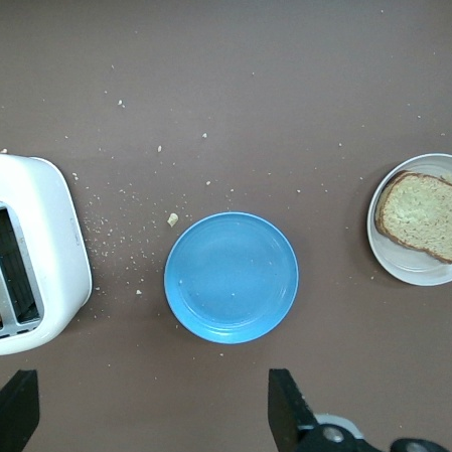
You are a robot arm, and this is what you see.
the toaster near (13, 200) forward distance from tips along the gripper's pointing direction (mm):
254
axial distance tip to the blue plate near (231, 270) (mm):
422
TCP lateral offset to the toaster near (13, 200) (mm; count right as positive):
-165
